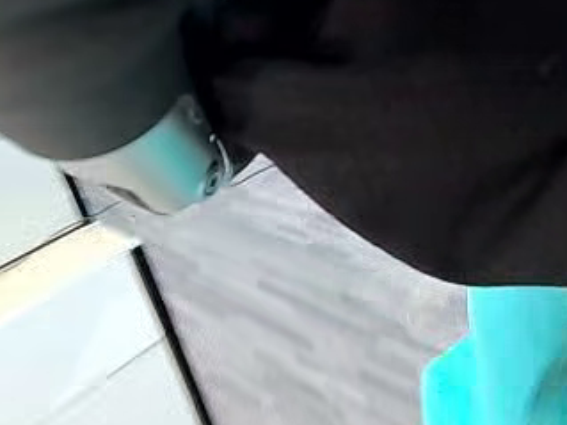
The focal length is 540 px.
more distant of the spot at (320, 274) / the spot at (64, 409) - The spot at (64, 409)
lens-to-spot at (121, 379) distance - 154 centimeters
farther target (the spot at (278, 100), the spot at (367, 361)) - The spot at (367, 361)
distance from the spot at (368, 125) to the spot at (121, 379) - 159 centimeters
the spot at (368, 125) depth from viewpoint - 8 centimeters
